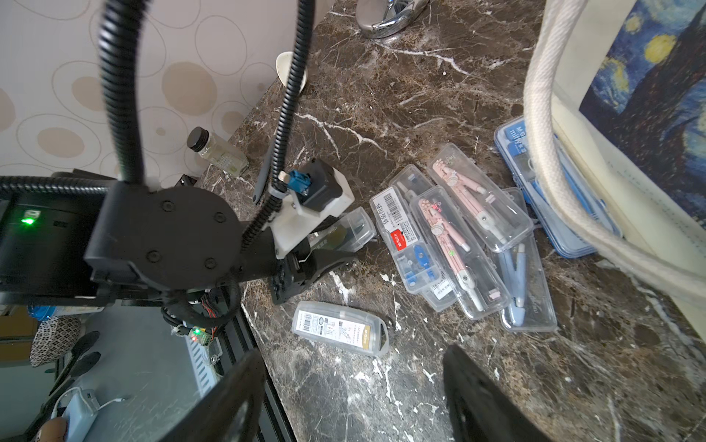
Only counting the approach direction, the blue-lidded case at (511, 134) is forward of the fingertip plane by 241 millimeters.
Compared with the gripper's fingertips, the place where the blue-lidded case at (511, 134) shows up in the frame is higher.
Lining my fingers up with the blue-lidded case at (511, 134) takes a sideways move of 186 millimeters right.
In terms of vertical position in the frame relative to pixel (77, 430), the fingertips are further up.
